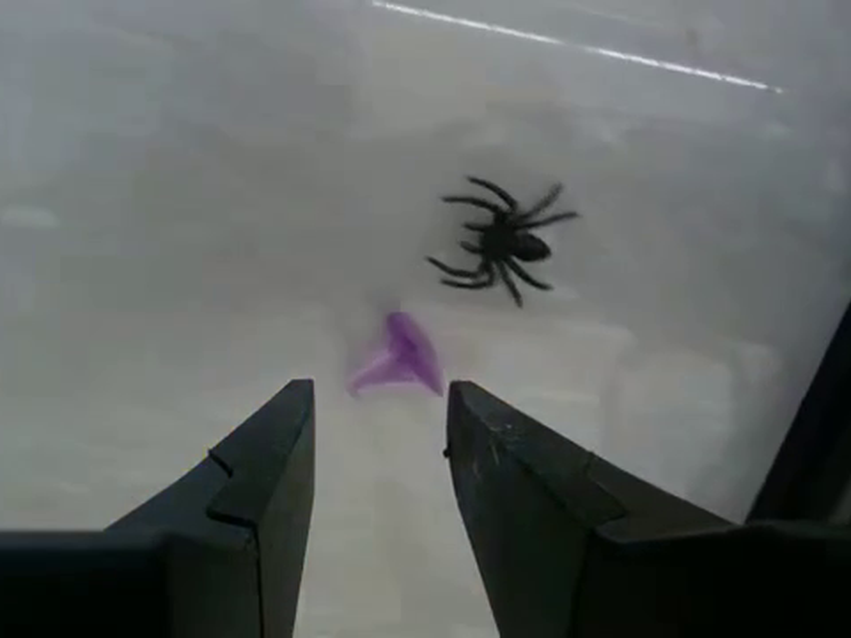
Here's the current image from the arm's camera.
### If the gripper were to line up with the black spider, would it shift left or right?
Right

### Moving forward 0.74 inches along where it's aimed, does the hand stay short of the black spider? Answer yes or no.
Yes

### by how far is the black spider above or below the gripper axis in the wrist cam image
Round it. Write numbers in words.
Up: one inch

